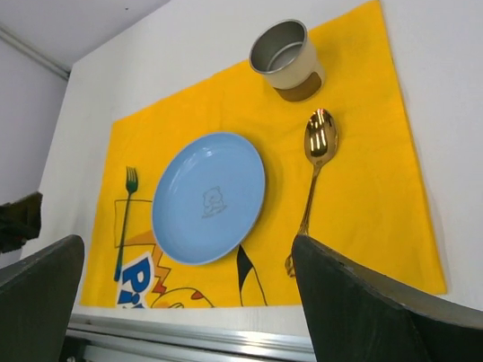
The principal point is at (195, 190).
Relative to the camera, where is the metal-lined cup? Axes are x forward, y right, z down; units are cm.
(47.8, 11.8, -18.5)
